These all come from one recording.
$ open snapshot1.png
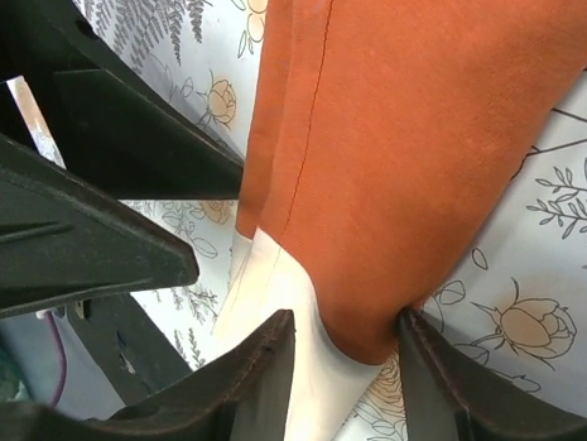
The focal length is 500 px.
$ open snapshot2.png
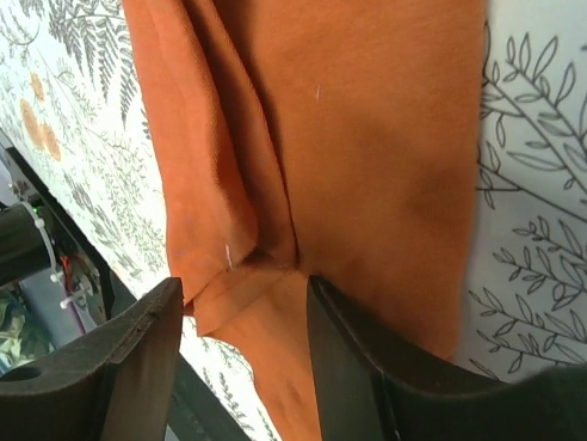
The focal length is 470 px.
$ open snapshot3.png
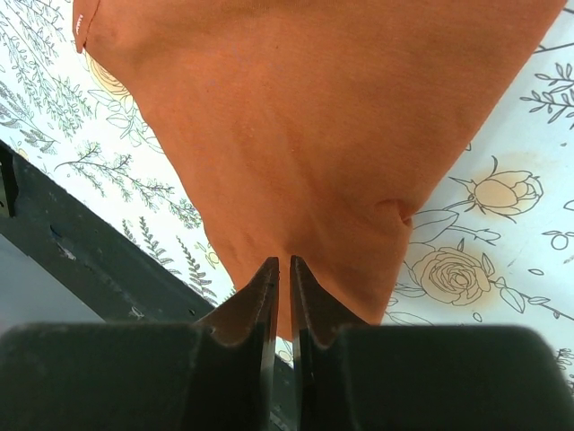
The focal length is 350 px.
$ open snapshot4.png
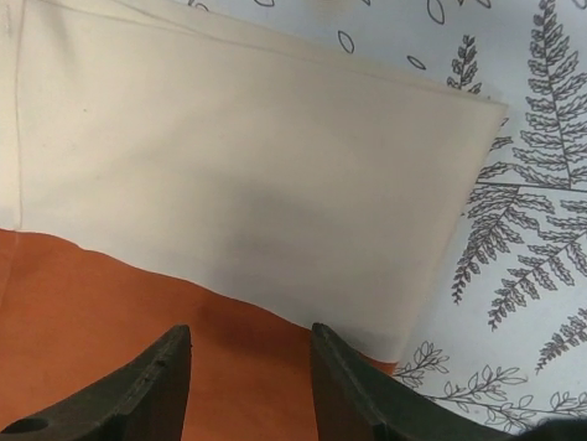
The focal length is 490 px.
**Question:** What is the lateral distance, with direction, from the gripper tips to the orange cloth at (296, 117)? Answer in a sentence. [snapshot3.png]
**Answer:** Laterally, the orange cloth at (296, 117) lies away from the gripper tips by 5 mm to the right.

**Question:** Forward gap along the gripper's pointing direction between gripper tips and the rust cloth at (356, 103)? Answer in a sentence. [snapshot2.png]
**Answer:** The along-axis distance from the fingertips to the rust cloth at (356, 103) works out to 12 mm.

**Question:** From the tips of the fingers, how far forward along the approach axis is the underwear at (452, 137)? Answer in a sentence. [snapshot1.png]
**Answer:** Moving straight along its axis, the tool tip reaches the level of the underwear at (452, 137) after 11 mm.

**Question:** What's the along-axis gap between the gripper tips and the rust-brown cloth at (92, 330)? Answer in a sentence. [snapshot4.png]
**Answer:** The approach-axis offset between the TCP and the rust-brown cloth at (92, 330) is 20 mm.

